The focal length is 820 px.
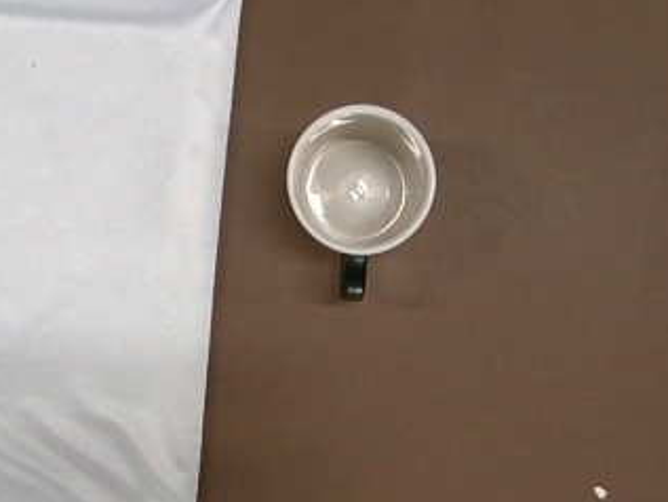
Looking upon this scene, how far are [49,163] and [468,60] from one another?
33.1 cm

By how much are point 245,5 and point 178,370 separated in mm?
284

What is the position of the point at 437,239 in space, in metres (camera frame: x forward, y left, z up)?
(0.627, -0.079, 0.008)

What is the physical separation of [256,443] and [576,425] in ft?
0.815

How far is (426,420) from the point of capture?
2.054 ft

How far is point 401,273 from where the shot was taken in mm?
625

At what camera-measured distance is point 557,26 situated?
636 millimetres

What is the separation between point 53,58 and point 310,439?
35.3 centimetres

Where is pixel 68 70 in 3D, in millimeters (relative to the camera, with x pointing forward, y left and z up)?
(627, 202, 137)

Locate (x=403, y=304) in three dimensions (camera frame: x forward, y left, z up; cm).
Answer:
(62.4, -5.3, -4.2)

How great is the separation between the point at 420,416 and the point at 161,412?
0.198 metres

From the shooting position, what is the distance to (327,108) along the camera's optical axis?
2.079 ft

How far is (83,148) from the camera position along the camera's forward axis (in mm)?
626

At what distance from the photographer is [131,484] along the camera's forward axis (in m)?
0.607

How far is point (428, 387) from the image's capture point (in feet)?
2.051

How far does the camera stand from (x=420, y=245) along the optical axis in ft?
2.057

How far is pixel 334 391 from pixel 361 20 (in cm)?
28.6

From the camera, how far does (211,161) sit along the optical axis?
630 millimetres
